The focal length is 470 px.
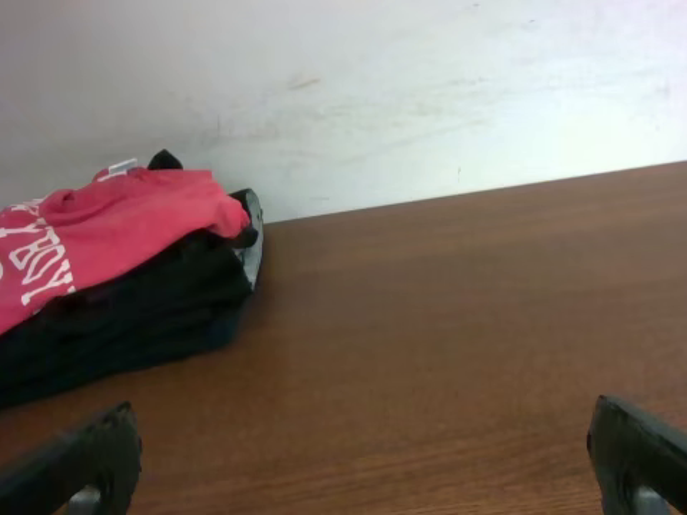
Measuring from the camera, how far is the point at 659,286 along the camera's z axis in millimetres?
387

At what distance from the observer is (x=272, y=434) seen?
320 millimetres

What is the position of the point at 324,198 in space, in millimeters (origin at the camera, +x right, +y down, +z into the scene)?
(-25, -80, 628)

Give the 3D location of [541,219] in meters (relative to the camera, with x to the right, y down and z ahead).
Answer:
(0.230, -0.044, 0.527)

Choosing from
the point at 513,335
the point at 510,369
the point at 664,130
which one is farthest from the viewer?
the point at 664,130

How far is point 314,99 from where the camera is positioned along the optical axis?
567 mm

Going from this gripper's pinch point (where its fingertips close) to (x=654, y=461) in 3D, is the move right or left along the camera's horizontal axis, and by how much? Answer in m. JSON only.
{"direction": "right", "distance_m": 0.046}

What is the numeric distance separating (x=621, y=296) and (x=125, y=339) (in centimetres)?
42.1

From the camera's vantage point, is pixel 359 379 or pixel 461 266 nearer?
pixel 359 379

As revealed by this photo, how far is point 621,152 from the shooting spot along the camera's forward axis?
0.60 m

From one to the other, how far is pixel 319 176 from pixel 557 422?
423 mm

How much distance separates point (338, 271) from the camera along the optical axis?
50.1 cm

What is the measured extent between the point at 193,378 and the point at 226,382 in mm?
32

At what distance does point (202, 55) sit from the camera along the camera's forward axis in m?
0.54

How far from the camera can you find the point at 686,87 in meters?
0.56

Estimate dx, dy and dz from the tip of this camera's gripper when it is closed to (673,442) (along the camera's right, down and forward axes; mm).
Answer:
(47, -5, -27)

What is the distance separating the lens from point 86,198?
412 mm

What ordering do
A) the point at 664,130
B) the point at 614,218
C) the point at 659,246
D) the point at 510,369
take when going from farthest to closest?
the point at 664,130, the point at 614,218, the point at 659,246, the point at 510,369

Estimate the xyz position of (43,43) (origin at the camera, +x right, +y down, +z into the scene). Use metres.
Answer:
(-0.334, -0.239, 0.533)

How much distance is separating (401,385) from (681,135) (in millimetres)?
549

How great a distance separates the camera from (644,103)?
1.884ft

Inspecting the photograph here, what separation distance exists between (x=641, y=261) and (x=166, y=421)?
43.7 cm

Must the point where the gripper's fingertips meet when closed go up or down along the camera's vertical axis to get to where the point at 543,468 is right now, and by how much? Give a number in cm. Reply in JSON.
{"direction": "down", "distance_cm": 8.9}

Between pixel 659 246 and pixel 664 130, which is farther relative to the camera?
pixel 664 130

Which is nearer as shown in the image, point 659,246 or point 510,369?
point 510,369

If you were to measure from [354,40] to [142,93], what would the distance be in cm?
25.8

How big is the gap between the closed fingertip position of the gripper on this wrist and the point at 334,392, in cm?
25.8
